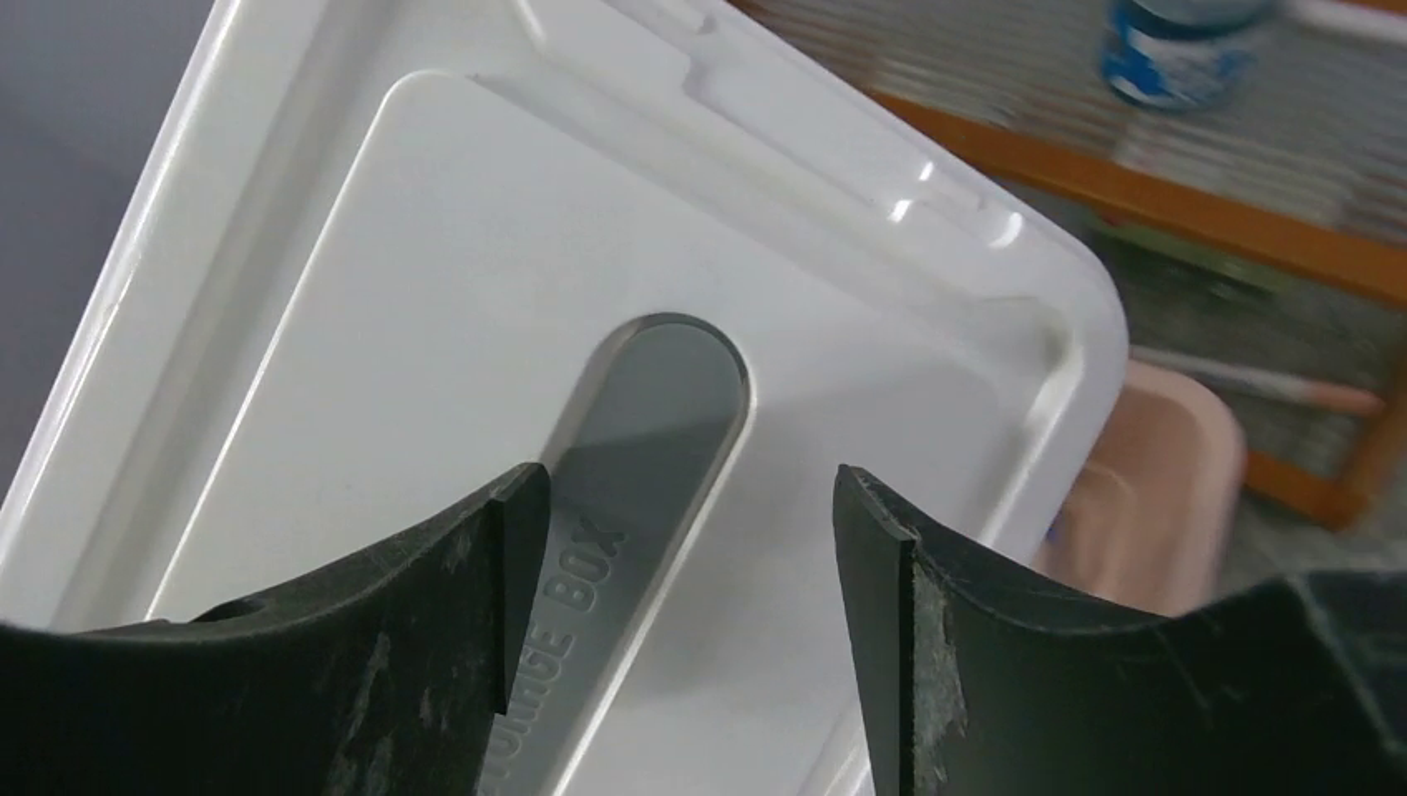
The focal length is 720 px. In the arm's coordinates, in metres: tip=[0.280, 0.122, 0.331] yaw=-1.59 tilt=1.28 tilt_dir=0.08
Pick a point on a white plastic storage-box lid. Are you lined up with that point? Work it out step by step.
White plastic storage-box lid: at (477, 189)
Going straight down, the gripper lands at: (701, 494)
Gap right in the image ≈ -0.029 m
Gap up in the image ≈ 0.050 m
Image right, in the arm's axes = (cos(yaw), sin(yaw)) = (cos(-1.59), sin(-1.59)) = (-0.019, -1.000)
Image up, in the arm's axes = (-sin(yaw), cos(yaw)) = (1.000, -0.019)
Move = gap right * image right + gap up * image up = -0.029 * (-0.019, -1.000) + 0.050 * (1.000, -0.019) = (0.051, 0.028) m
Goal = tip + move = (0.280, 0.122) + (0.051, 0.028) = (0.331, 0.150) m
Length of the move = sqrt(0.051^2 + 0.028^2) = 0.058 m
Lined up (within 0.02 m)? 0.058 >= 0.02, so no
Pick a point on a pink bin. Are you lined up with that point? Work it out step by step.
Pink bin: at (1135, 539)
Going straight down, the gripper lands at: (701, 494)
Gap right in the image ≈ 0.137 m
Gap up in the image ≈ 0.033 m (measured parallel to the ground, though from here the point appears below the landing spot)
Image right, in the arm's axes = (cos(yaw), sin(yaw)) = (cos(-1.59), sin(-1.59)) = (-0.019, -1.000)
Image up, in the arm's axes = (-sin(yaw), cos(yaw)) = (1.000, -0.019)
Move = gap right * image right + gap up * image up = 0.137 * (-0.019, -1.000) + 0.033 * (1.000, -0.019) = (0.030, -0.138) m
Goal = tip + move = (0.280, 0.122) + (0.030, -0.138) = (0.310, -0.016) m
Length of the move = sqrt(0.030^2 + (-0.138)^2) = 0.141 m
Lined up (within 0.02 m)? 0.141 >= 0.02, so no
